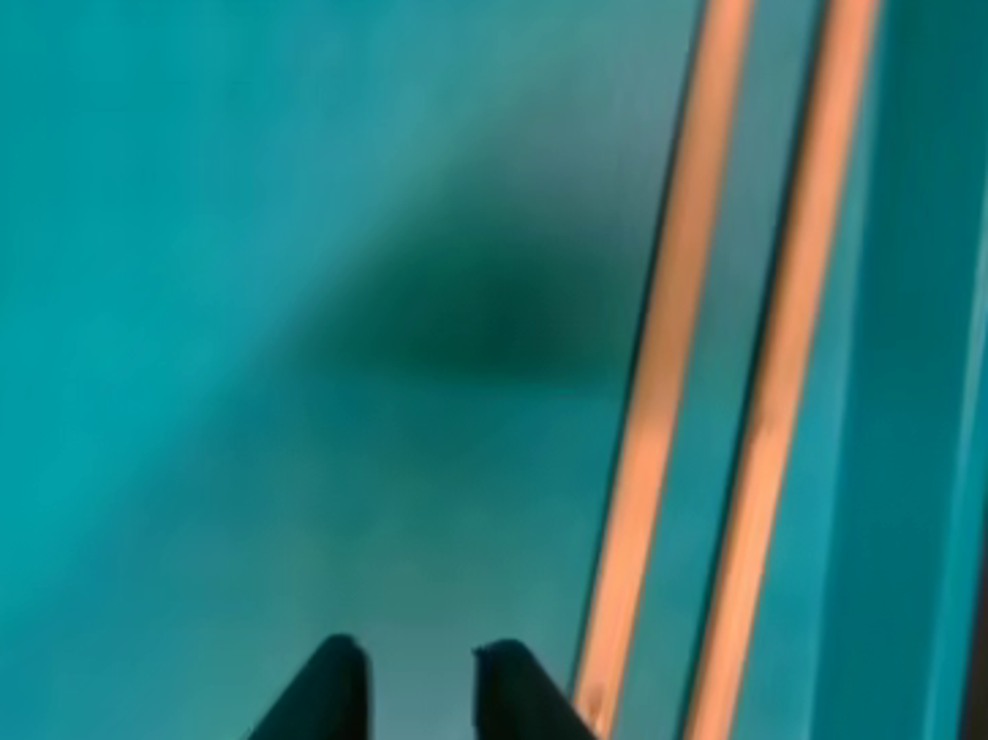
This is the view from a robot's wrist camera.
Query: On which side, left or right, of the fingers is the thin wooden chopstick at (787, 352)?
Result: Right
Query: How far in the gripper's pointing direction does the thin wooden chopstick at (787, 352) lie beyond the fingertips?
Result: 0.056 m
